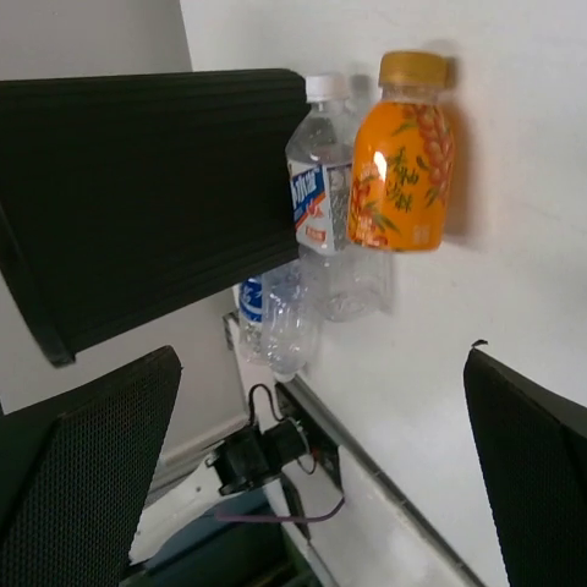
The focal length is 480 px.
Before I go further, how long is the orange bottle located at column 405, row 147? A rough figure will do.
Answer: My estimate is 114 millimeters.
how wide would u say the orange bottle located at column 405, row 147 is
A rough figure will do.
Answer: 60 millimeters, roughly.
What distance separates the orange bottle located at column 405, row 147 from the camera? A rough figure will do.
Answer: Its depth is about 275 millimeters.
